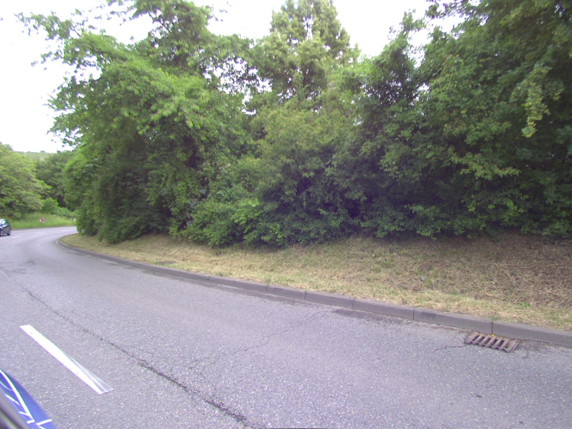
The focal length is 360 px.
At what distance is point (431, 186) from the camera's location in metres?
7.57

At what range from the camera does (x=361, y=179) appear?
8549mm

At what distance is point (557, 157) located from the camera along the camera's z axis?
247 inches

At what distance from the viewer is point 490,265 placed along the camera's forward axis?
630cm

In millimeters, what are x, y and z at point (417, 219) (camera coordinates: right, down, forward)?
(2904, 106, 7778)

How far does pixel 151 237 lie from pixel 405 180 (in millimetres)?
12979

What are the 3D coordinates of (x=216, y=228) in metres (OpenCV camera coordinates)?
(-2.37, 0.48, 12.23)

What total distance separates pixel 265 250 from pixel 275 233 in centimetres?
66

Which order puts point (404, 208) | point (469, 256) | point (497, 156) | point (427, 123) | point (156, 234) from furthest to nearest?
1. point (156, 234)
2. point (404, 208)
3. point (469, 256)
4. point (427, 123)
5. point (497, 156)

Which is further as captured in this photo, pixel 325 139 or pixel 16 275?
pixel 16 275

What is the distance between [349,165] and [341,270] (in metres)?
2.79

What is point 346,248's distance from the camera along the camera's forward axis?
869 centimetres

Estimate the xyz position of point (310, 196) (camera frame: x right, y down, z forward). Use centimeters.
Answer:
(69, -50, 998)

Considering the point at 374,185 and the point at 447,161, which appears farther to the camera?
the point at 374,185

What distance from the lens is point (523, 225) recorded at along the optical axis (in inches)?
267

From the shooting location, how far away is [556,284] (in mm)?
5350

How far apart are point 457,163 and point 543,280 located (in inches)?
92.3

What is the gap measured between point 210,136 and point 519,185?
9.71 metres

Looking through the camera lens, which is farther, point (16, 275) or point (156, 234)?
point (156, 234)

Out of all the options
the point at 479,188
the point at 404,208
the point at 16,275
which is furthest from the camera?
the point at 16,275

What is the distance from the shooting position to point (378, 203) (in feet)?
27.3

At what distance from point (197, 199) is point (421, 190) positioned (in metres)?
8.42

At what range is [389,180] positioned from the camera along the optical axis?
8.05 meters
